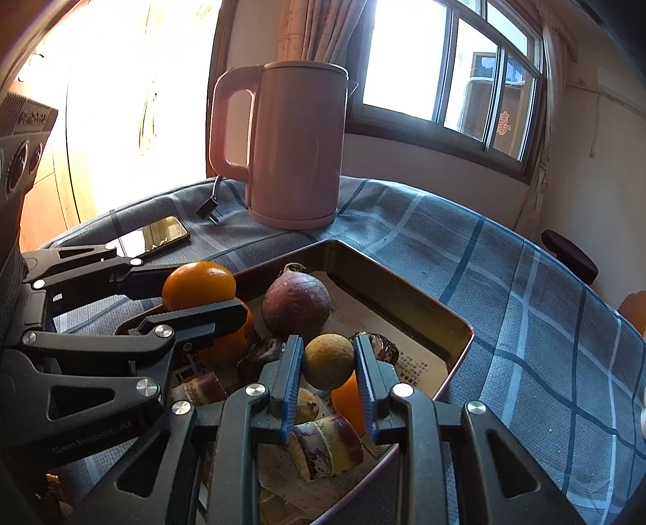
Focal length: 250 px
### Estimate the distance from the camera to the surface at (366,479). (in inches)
About 2.9 inches

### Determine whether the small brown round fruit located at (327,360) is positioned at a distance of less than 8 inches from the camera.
Yes

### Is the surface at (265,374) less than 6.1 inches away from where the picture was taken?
Yes

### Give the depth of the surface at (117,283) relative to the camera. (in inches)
About 3.7 inches

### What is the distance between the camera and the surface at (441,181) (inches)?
About 50.2 inches

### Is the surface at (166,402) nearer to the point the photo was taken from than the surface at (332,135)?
Yes

